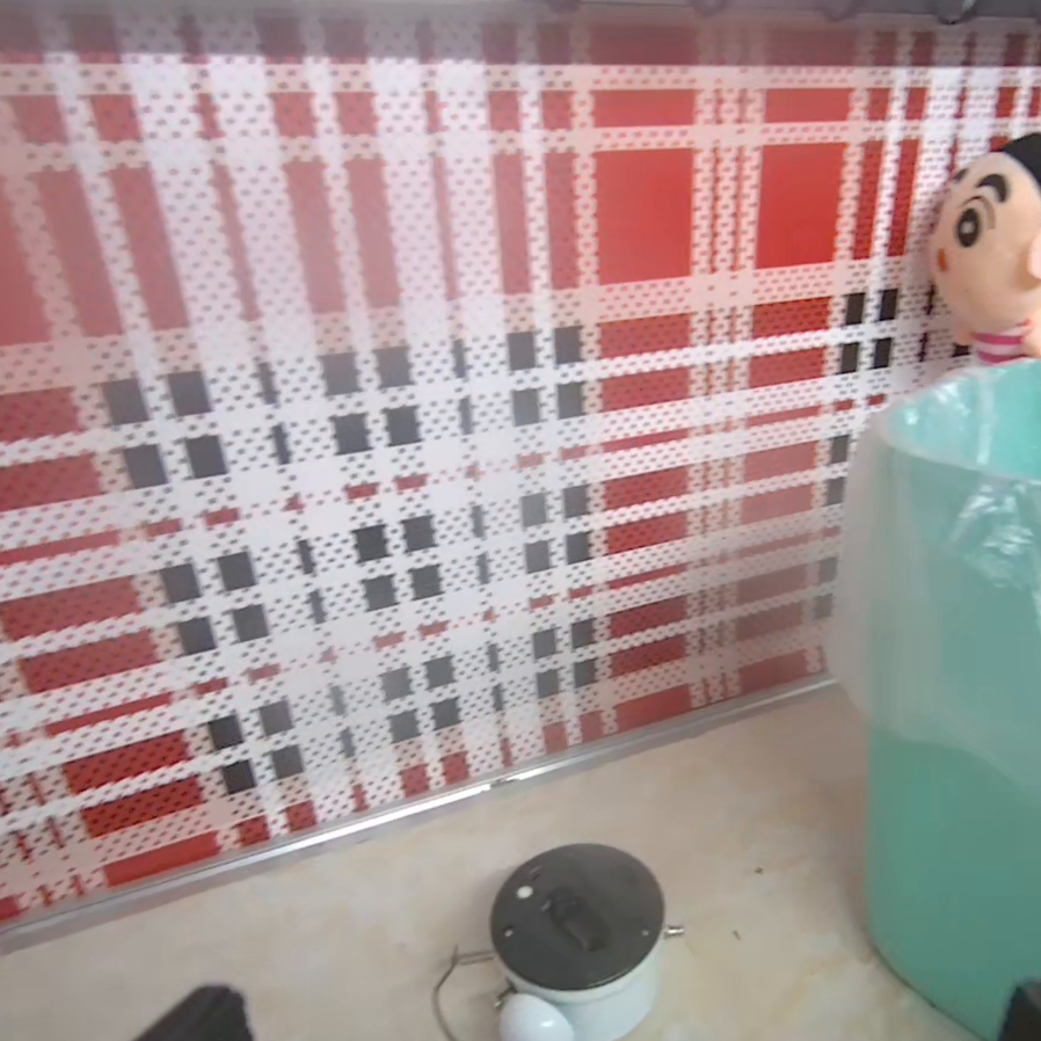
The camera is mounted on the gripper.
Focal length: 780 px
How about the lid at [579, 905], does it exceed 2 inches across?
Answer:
Yes.
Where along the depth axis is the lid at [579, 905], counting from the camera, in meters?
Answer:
About 0.393 meters from the camera.
